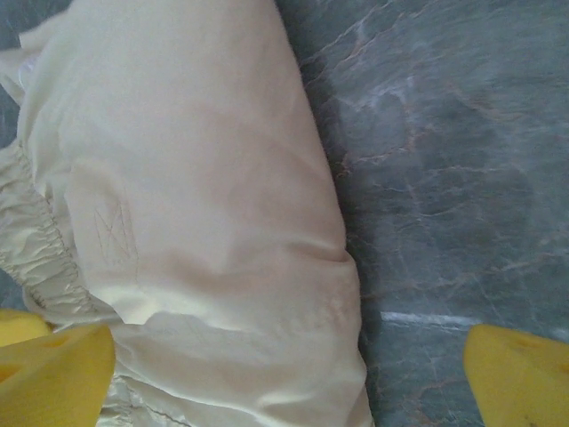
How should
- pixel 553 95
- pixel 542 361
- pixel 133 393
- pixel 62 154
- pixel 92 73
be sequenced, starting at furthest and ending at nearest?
1. pixel 133 393
2. pixel 62 154
3. pixel 92 73
4. pixel 553 95
5. pixel 542 361

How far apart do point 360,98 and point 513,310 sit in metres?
0.115

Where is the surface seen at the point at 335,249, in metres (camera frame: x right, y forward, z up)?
(0.020, 0.147, -0.016)

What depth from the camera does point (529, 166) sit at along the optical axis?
0.136 meters

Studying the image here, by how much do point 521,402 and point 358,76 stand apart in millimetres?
131

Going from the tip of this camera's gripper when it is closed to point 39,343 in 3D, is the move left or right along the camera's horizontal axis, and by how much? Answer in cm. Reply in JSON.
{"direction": "left", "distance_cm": 5.7}

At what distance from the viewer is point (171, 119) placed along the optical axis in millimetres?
140

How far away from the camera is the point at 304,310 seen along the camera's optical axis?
0.143 meters

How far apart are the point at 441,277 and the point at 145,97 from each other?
0.499 ft

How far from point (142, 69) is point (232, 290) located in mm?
98

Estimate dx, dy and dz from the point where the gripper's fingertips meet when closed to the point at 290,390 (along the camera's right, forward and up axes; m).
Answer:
(0.001, 0.056, -0.042)

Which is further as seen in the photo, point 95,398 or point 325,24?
point 325,24

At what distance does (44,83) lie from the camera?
0.173 meters

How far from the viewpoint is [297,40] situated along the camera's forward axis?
16.3 cm

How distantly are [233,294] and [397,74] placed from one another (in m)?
0.116

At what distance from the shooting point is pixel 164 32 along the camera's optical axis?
13.7cm

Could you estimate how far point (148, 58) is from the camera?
0.463ft

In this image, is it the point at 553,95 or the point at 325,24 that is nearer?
the point at 553,95

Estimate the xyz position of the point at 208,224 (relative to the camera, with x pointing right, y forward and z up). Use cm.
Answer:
(-3.2, 14.0, -0.6)

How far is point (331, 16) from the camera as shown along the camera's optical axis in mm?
154

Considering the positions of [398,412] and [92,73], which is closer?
[92,73]

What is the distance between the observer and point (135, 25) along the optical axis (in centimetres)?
14.1

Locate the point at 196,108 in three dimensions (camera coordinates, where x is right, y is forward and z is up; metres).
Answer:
(-0.036, 0.137, 0.040)

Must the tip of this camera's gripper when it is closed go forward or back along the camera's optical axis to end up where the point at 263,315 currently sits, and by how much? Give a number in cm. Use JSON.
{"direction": "forward", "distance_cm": 4.9}

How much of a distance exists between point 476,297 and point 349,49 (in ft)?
0.409

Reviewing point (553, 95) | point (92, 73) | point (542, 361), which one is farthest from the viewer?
point (92, 73)

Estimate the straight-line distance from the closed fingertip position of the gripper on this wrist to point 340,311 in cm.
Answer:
5.7
